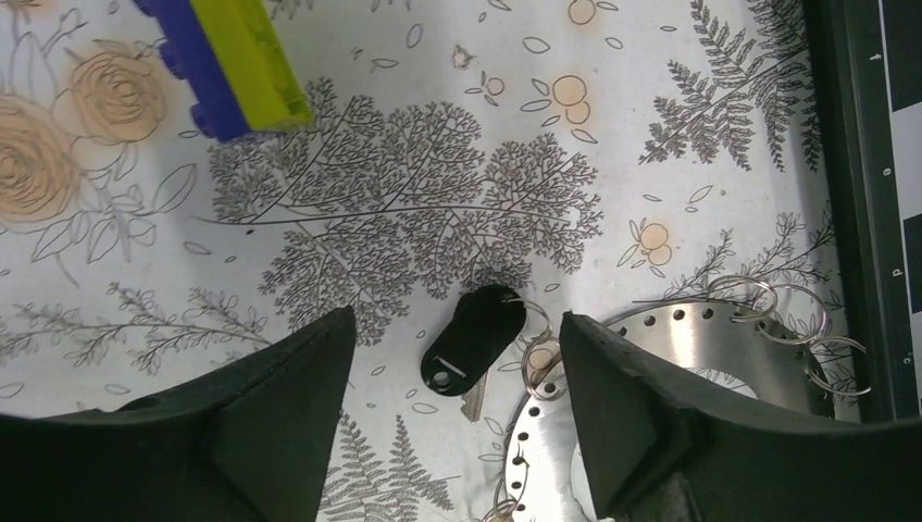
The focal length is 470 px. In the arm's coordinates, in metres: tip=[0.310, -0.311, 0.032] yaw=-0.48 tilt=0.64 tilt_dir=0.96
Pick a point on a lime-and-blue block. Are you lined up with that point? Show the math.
Lime-and-blue block: pixel (234, 65)
Spot straight below the gripper: (451, 305)
Offset right in the picture ≈ -0.056 m
Offset up in the picture ≈ 0.073 m
Picture right, in the arm's axes = (cos(yaw), sin(yaw)) = (cos(-0.48), sin(-0.48)) = (0.887, -0.462)
Picture up, in the arm's axes = (-sin(yaw), cos(yaw)) = (0.462, 0.887)
Move = offset right × picture right + offset up × picture up = -0.056 × (0.887, -0.462) + 0.073 × (0.462, 0.887) = (-0.016, 0.091) m
Target = tip + move = (0.310, -0.311) + (-0.016, 0.091) = (0.294, -0.220) m
Distance to move = √((-0.016)² + 0.091²) = 0.092 m
Lined up (within 0.02 m)? 0.092 ≥ 0.02, so no
